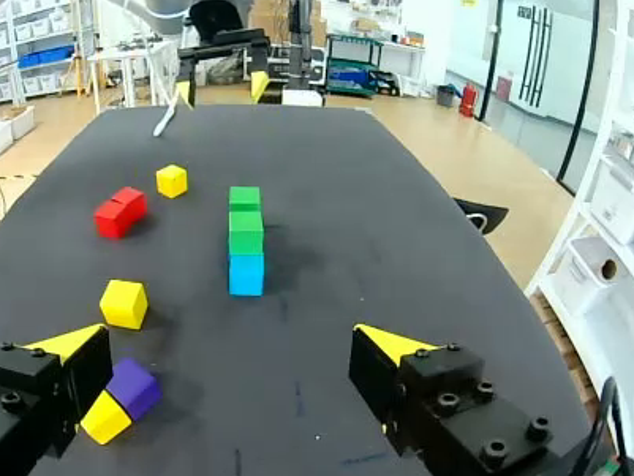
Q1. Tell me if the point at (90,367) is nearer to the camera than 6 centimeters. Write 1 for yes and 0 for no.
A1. 0

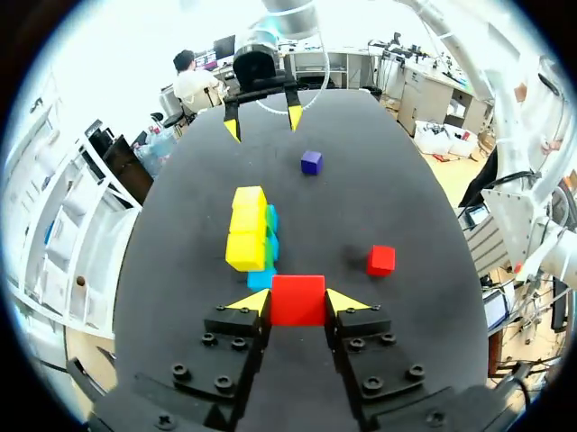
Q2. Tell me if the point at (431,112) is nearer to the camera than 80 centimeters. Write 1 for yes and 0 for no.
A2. 0

